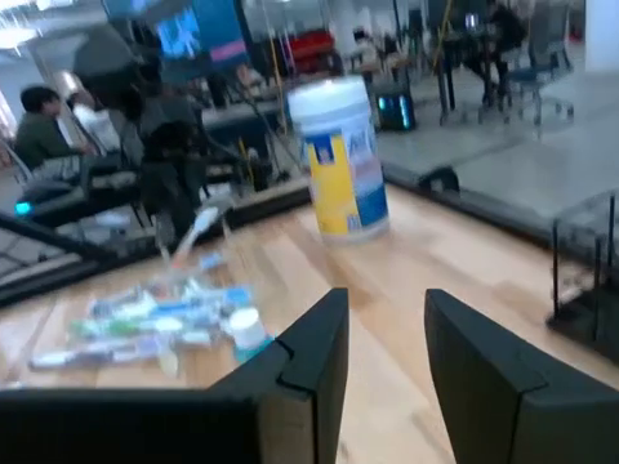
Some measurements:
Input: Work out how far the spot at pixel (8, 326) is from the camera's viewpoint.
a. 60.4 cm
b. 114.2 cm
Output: a. 60.4 cm
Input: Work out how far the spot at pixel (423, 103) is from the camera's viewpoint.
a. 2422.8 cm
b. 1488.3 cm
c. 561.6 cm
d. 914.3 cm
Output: c. 561.6 cm
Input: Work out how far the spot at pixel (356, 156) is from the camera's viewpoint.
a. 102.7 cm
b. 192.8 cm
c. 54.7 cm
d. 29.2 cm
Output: c. 54.7 cm
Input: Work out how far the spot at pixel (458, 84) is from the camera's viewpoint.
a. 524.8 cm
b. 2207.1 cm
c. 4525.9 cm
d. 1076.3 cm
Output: a. 524.8 cm
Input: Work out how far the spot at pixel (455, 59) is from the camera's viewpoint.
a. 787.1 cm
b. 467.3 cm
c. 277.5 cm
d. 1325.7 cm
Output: b. 467.3 cm
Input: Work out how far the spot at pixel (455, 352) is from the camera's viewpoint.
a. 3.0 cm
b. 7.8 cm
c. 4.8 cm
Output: b. 7.8 cm
